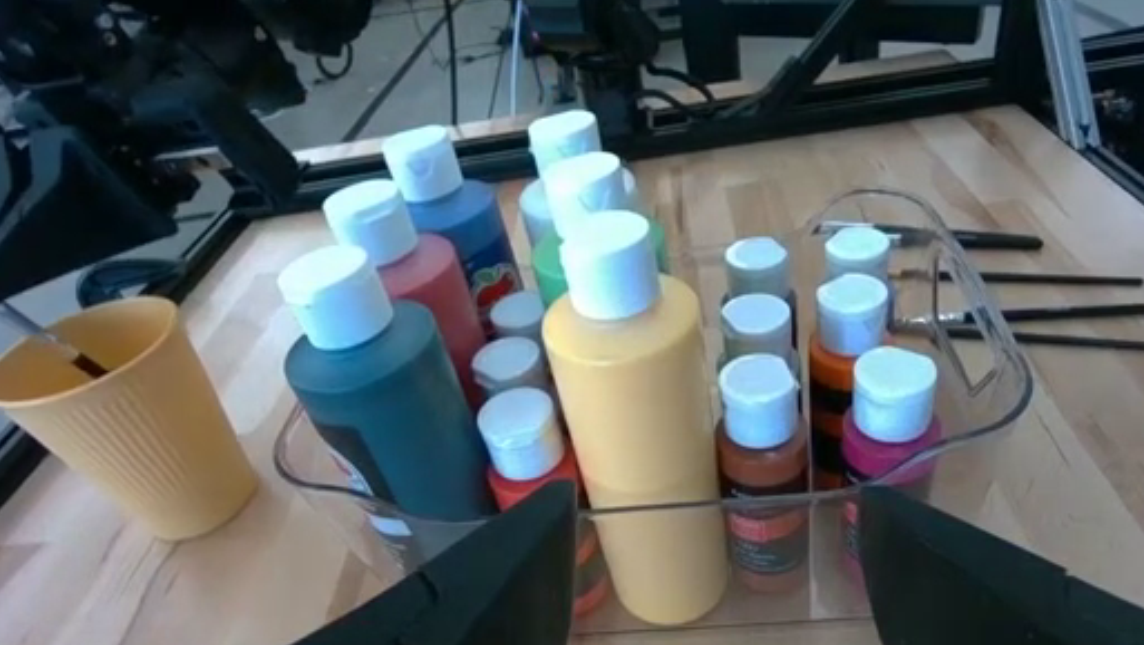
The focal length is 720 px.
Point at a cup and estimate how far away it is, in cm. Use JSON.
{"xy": [125, 425], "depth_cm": 31.2}
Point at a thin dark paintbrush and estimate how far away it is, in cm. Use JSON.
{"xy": [56, 342], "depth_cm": 33.7}
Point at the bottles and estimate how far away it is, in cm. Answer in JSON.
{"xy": [612, 402], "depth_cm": 21.3}
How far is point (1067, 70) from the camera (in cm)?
57.9
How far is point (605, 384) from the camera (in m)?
0.209
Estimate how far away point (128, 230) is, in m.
0.333
